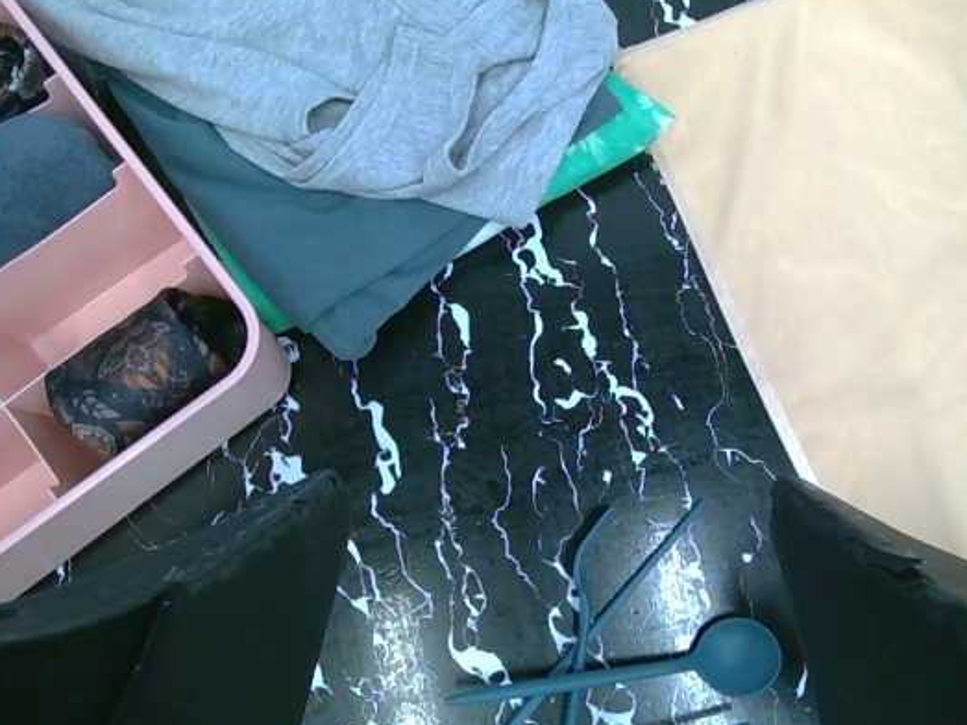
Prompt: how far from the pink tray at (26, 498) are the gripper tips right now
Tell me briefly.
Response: Distance from the fingertips to the pink tray: 37.5 centimeters.

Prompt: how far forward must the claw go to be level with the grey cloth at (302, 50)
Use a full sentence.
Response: Ignoring sideways offset, the grey cloth at (302, 50) is ahead of the fingertips along the tool axis by 31.8 centimeters.

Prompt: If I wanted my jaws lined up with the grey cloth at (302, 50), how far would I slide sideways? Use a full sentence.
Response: The lateral offset of the grey cloth at (302, 50) from the gripper fingertips is 15.0 centimeters to the left.

